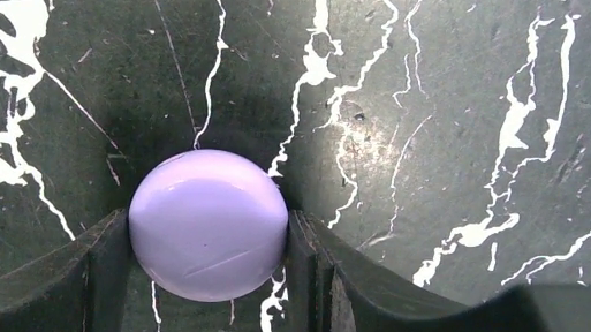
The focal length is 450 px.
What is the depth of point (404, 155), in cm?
14.5
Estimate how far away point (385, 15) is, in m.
0.130
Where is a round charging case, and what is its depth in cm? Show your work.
Position in the image: (209, 216)
Endpoints: (128, 225), (287, 225)
Apparent size = 287 − 128 = 159 px
True size ≈ 4.7 cm
Depth = focal length × true size ÷ apparent size = 450 × 4.7 ÷ 159 = 13.3 cm
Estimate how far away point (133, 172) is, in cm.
14.9
